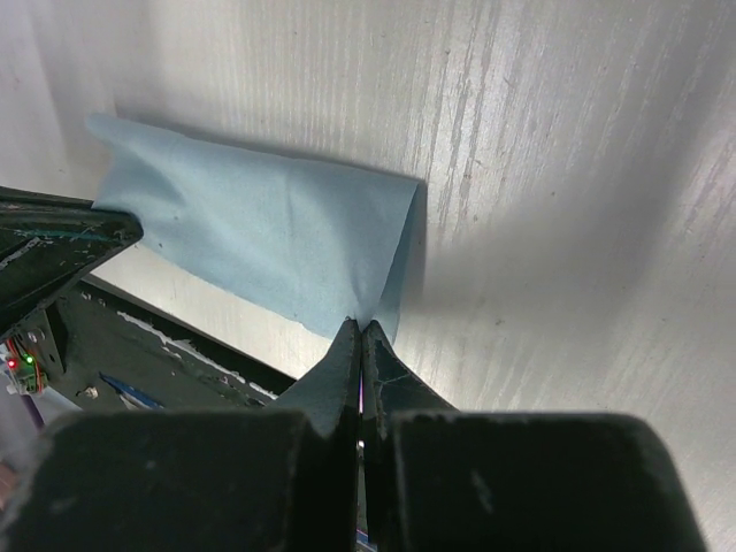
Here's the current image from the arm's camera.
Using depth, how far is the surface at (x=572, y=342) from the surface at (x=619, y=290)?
2.0 cm.
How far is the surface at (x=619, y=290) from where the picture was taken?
11.5 cm.
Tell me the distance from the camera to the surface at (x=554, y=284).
12.3 cm.
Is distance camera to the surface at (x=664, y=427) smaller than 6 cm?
Nope.
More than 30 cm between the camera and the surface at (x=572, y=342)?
Nope.
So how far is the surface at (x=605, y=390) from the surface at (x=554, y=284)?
3.5 cm.
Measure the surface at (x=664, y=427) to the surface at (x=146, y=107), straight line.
20.9 cm.
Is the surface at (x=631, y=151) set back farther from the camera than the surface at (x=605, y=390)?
Nope.
